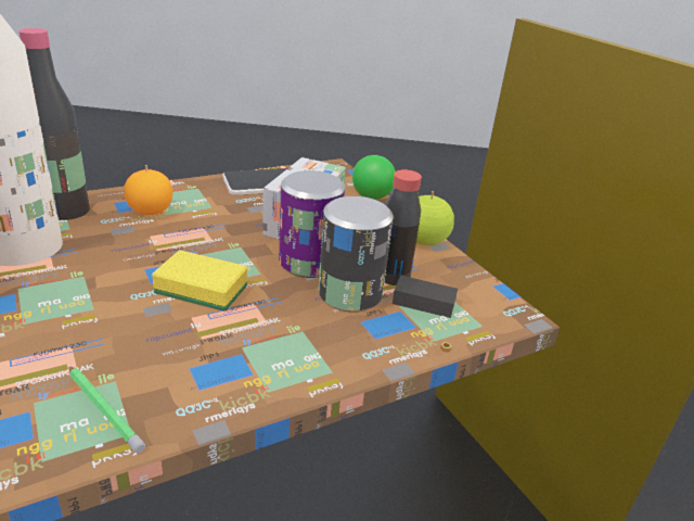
distance from the pencil at column 107, row 410 to the bottle at column 56, row 128?

about 0.394 metres

How much extra depth does point column 453, row 238 have over the bottle at column 56, row 128?

about 1.622 metres

Estimate how far from the lens the ball at column 373, row 177 is.

about 0.866 metres

How much extra distance from the camera does the can at column 305, row 219 have compared with the pencil at column 107, row 410?

about 0.169 metres

From this vantage point, how far off is point column 219, row 470?

about 1.319 metres

